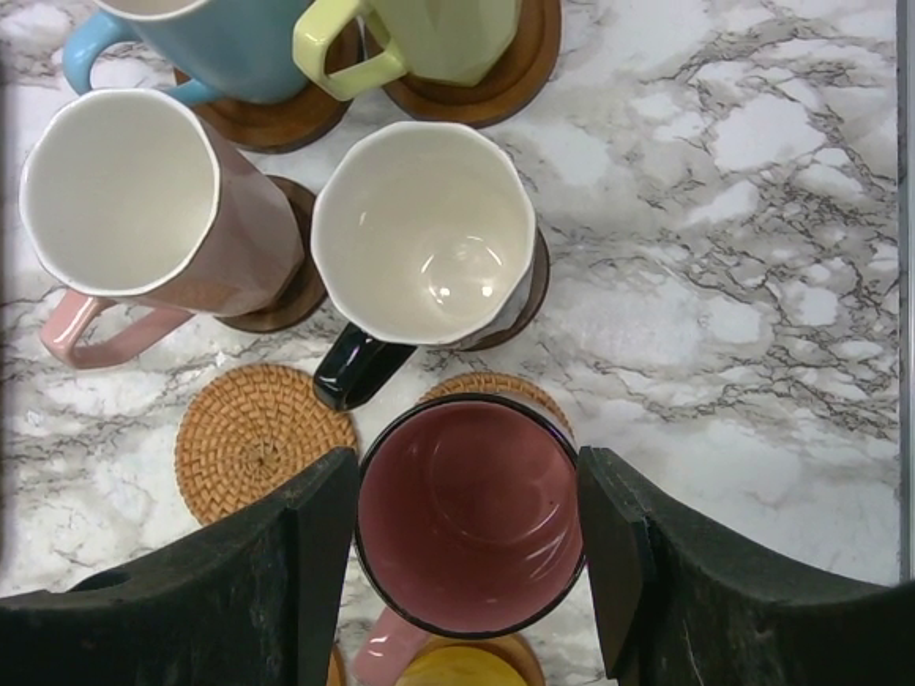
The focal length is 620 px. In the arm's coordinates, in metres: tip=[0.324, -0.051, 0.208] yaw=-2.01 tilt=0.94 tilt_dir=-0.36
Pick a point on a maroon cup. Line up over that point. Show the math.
Maroon cup: pixel (469, 513)
Going straight down, the gripper lands at: (511, 434)
Gap right in the picture ~ -0.023 m
Gap up in the picture ~ -0.042 m
Picture right, in the arm's axes = (cos(yaw), sin(yaw)) = (cos(-2.01), sin(-2.01)) = (-0.425, -0.905)
Picture up, in the arm's axes = (-sin(yaw), cos(yaw)) = (0.905, -0.425)
Move = gap right * picture right + gap up * picture up = -0.023 * (-0.425, -0.905) + (-0.042) * (0.905, -0.425) = (-0.028, 0.039) m
Goal = tip + move = (0.324, -0.051) + (-0.028, 0.039) = (0.296, -0.012) m
Length of the move = sqrt((-0.028)**2 + 0.039**2) = 0.048 m
Already lined up (within 0.02 m)? 0.048 >= 0.02, so no
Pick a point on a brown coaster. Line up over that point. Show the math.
Brown coaster: pixel (530, 659)
Going straight down, the gripper lands at: (511, 434)
Gap right in the picture ~ 0.009 m
Gap up in the picture ~ -0.123 m
Picture right, in the arm's axes = (cos(yaw), sin(yaw)) = (cos(-2.01), sin(-2.01)) = (-0.425, -0.905)
Picture up, in the arm's axes = (-sin(yaw), cos(yaw)) = (0.905, -0.425)
Move = gap right * picture right + gap up * picture up = 0.009 * (-0.425, -0.905) + (-0.123) * (0.905, -0.425) = (-0.115, 0.044) m
Goal = tip + move = (0.324, -0.051) + (-0.115, 0.044) = (0.209, -0.007) m
Length of the move = sqrt((-0.115)**2 + 0.044**2) = 0.123 m
Already lined up (within 0.02 m)? 0.123 >= 0.02, so no
